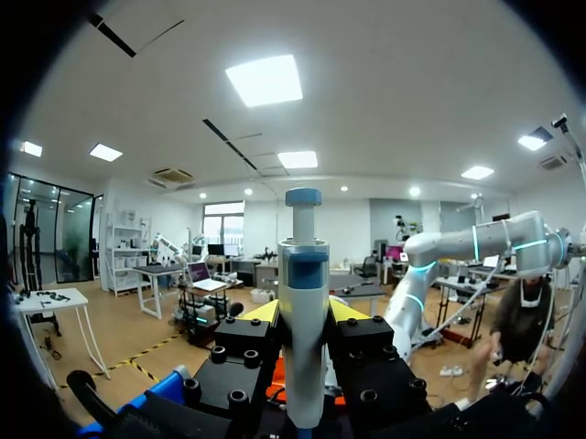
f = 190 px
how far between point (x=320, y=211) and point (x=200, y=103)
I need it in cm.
430.4
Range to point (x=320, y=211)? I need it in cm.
543.9
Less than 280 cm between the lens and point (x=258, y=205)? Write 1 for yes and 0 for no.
0
